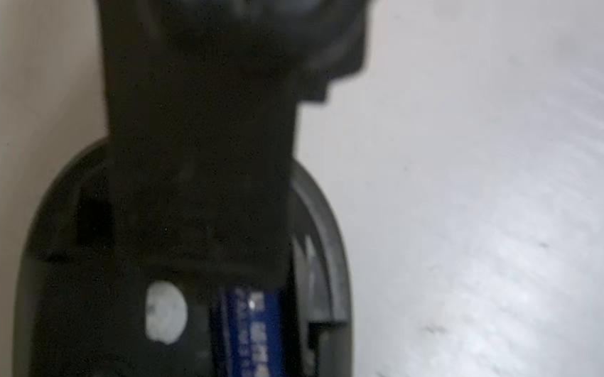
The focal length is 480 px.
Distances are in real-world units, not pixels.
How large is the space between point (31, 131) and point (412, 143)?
96 mm

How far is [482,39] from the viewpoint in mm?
127

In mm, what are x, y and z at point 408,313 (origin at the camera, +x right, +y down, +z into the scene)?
(21, 25, 115)

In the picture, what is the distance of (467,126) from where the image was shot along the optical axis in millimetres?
123

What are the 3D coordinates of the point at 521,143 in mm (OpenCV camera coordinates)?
(47, -10, 124)

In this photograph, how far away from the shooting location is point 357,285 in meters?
0.115

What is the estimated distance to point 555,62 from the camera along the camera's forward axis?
0.127m

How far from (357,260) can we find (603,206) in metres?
0.053

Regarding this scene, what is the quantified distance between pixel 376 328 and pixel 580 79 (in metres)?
0.071

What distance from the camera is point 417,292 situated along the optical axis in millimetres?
116

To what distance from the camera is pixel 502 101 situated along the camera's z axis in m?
0.125

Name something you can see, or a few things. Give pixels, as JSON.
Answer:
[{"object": "mouse", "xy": [166, 368]}]

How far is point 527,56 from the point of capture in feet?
0.417

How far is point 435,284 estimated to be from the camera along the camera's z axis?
11.6 cm
